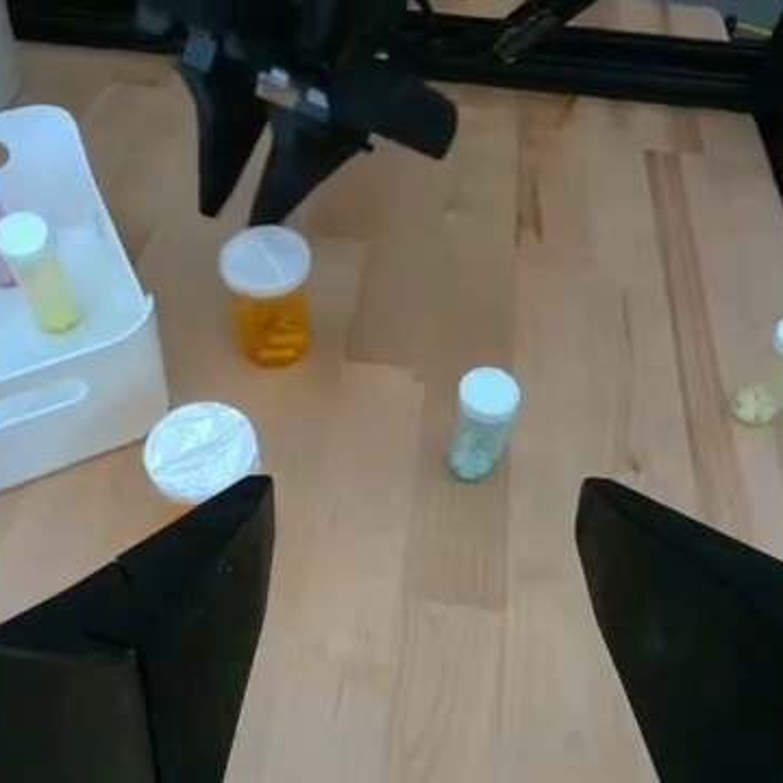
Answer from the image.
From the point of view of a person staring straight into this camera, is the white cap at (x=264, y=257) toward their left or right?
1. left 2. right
2
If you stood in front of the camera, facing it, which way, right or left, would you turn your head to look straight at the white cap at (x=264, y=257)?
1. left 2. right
2
